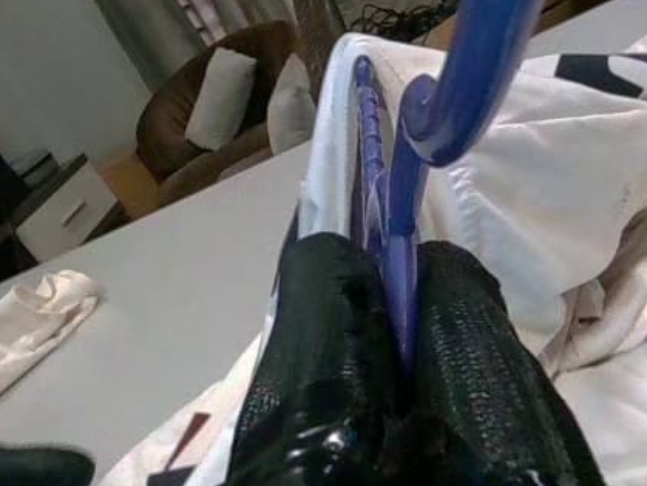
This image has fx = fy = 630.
The z-distance from the camera to pixel <399, 193> is 82mm.
The z-distance from the camera to pixel <113, 321> is 656mm.
Along the camera's viewing axis, pixel <504, 394> is 61mm out.
